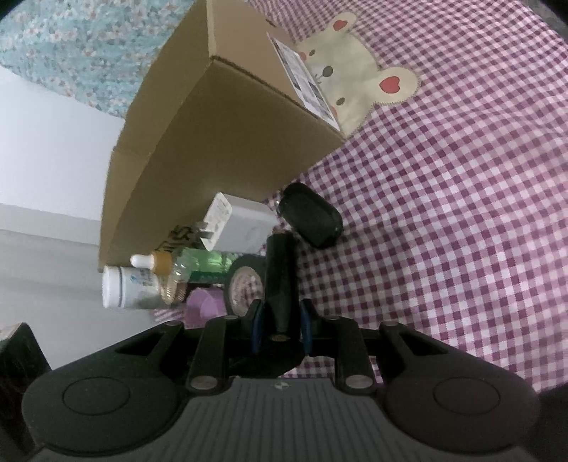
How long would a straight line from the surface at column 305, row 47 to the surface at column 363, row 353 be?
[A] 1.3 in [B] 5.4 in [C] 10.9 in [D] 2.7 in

[C]

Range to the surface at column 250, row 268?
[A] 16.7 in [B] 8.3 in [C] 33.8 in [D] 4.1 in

[B]

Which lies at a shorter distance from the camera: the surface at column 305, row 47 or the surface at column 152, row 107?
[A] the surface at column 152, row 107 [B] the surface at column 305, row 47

[B]

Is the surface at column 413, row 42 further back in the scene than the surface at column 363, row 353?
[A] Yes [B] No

[A]

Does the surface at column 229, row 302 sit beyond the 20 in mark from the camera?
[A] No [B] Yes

[A]

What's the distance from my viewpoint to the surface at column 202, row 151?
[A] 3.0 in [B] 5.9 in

[B]

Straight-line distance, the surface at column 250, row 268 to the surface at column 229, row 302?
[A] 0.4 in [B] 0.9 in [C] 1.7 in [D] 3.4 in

[C]

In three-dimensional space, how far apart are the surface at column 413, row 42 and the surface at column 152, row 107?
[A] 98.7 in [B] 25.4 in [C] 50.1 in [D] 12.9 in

[D]

